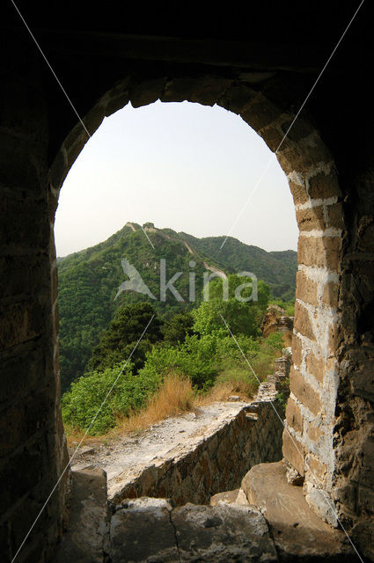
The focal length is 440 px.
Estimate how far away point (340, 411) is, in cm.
157.8
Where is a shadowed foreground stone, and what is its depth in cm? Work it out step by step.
Location: (189, 533)
Opposite edges: (110, 531), (270, 538)
Size in pixels = √((270 - 110)² + (538 - 531)²) = 160 px
Real size ≈ 58.0 cm
Distance = focal length · real size / size in pixels = 440 · 58.0 / 160 = 159.5 cm
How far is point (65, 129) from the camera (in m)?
1.402
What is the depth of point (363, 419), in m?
1.542
